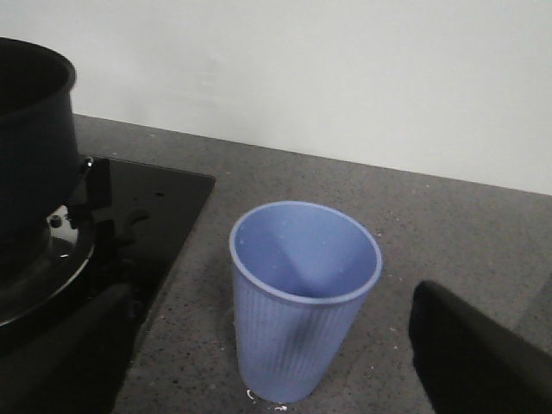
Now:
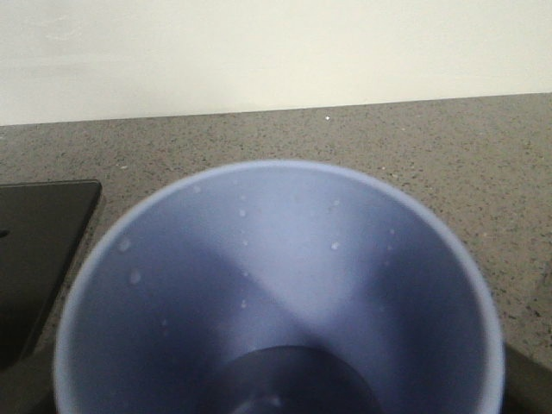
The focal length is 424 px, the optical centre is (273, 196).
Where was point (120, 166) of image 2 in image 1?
[226, 172]
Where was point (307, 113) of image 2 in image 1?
[350, 165]
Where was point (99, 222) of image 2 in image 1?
[212, 201]
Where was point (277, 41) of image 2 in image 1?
[341, 116]
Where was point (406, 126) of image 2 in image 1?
[416, 189]
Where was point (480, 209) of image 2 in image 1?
[443, 250]
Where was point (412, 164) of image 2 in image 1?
[411, 214]
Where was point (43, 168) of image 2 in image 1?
[180, 161]
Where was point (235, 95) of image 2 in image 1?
[306, 142]
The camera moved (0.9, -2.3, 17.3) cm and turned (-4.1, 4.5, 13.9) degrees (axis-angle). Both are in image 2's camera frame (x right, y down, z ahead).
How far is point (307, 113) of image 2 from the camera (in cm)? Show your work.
In image 1: (350, 165)
Lens distortion: small
With the camera's turn undone = (350, 165) rotated by (4.1, -4.5, -13.9) degrees = (304, 121)
Disparity in y = 121 − 113 = 8 px, too small to triangulate
Estimated depth ≈ 37.8 cm
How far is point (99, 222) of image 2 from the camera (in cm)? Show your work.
In image 1: (212, 201)
Lens distortion: small
With the camera's turn undone = (212, 201) rotated by (4.1, -4.5, -13.9) degrees = (177, 190)
Disparity in x = 177 − 99 = 78 px
Pixels from centre = 177 − 273 = -96 px
Depth = (focal length × move right − pixels from centre × move ahead) / disparity = (424 × 0.9 − (-96) × 17.3) / 78 = (381.6 − (-1660.8)) / 78 = 2042.4 / 78 = 26.2 cm
